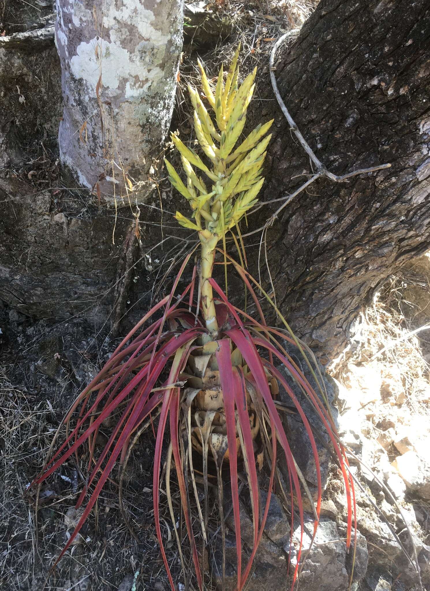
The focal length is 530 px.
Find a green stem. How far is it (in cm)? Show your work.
Position in the image: (206, 284)
Opposite edges: (207, 239), (212, 334)
Size in the image = √((212 - 207)² + (334 - 239)²) = 95 px
Physical size ≈ 17.4 cm
Distance = focal length × physical size / size in the image = 530 × 17.4 / 95 = 97.1 cm
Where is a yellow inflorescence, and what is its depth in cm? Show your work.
Position in the image: (221, 155)
Opposite edges: (212, 233), (238, 46)
Size in the image = √((238 - 212)² + (233 - 46)²) = 189 px
Physical size ≈ 31.1 cm
Distance = focal length × physical size / size in the image = 530 × 31.1 / 189 = 87.2 cm
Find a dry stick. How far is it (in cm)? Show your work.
Position in the image: (306, 149)
Opposite edges: (278, 39), (310, 183)
Size in the image = √((310 - 278)² + (183 - 39)²) = 148 px
Physical size ≈ 27.1 cm
Distance = focal length × physical size / size in the image = 530 × 27.1 / 148 = 97.0 cm
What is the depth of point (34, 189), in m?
1.129
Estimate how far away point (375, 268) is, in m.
1.096
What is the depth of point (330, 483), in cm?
110.8
